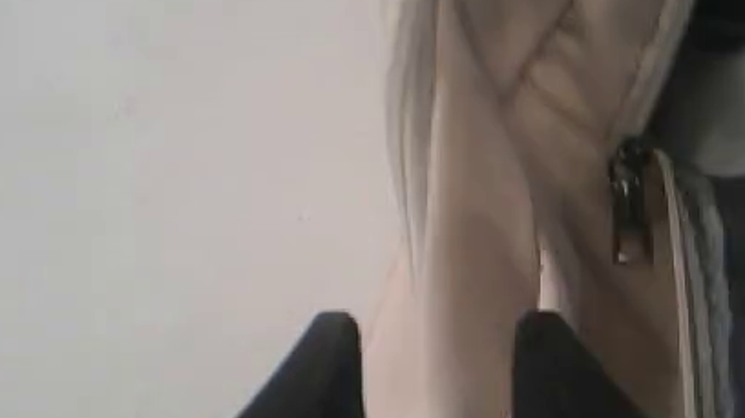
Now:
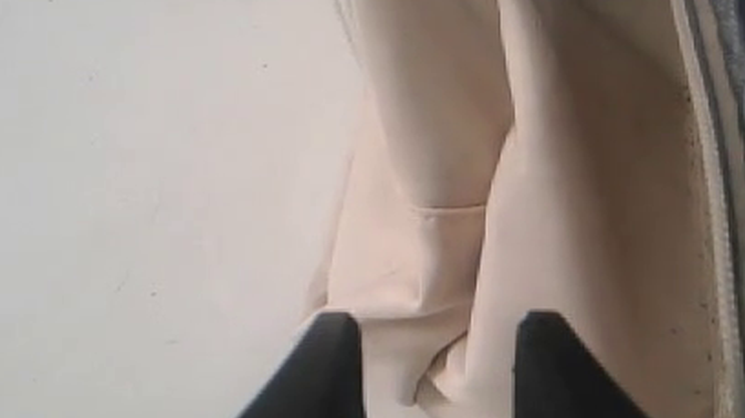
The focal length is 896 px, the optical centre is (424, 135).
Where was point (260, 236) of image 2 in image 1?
hidden
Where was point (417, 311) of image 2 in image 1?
out of view
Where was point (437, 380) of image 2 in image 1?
out of view
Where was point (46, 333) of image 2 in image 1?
out of view
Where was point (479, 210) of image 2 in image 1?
out of view
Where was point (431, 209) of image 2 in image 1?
out of view
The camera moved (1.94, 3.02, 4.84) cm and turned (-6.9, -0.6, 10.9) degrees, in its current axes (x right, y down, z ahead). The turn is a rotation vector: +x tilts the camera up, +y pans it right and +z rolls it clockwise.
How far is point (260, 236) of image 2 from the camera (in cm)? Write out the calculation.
Match in image 1: hidden, so can't triangulate
Estimated depth ≈ 31.9 cm
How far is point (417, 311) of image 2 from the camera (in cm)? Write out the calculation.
Match in image 1: out of view, so can't triangulate
Estimated depth ≈ 21.3 cm
